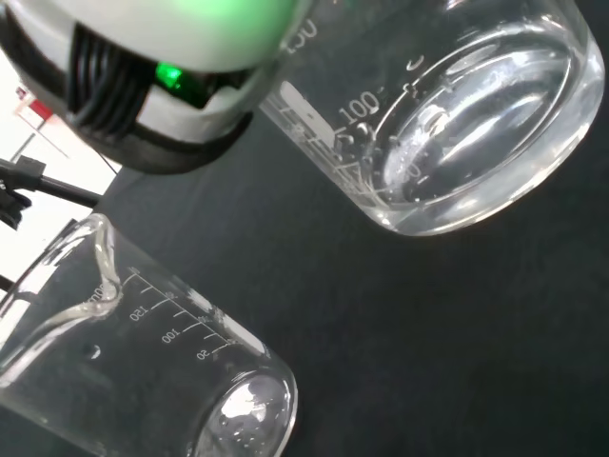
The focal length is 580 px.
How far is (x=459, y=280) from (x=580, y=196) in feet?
0.156

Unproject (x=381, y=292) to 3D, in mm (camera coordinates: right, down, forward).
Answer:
(29, 25, 226)

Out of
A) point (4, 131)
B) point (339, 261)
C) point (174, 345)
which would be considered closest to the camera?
point (174, 345)

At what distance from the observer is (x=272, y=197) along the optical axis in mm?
348

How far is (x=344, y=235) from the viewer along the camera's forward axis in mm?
269

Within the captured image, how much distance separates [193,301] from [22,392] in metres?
0.058

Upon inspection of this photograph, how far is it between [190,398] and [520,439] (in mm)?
112

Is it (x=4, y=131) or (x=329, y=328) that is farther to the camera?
(x=4, y=131)

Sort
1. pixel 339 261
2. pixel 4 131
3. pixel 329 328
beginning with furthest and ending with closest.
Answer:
pixel 4 131, pixel 339 261, pixel 329 328

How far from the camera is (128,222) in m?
0.506

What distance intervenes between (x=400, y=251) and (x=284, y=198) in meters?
0.115

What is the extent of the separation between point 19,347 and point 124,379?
0.111 ft

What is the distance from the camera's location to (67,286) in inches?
8.23

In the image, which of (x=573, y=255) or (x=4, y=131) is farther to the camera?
(x=4, y=131)

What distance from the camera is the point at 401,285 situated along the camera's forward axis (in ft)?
0.726

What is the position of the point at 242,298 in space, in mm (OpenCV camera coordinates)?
(-33, 35, 295)

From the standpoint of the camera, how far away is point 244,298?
29.4 cm

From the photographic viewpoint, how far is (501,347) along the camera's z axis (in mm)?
174

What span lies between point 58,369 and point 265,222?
0.575 ft

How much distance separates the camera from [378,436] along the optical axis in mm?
183

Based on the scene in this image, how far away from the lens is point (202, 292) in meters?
0.327

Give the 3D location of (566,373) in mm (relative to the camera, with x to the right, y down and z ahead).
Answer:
(69, 38, 156)

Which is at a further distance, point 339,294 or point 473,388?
point 339,294
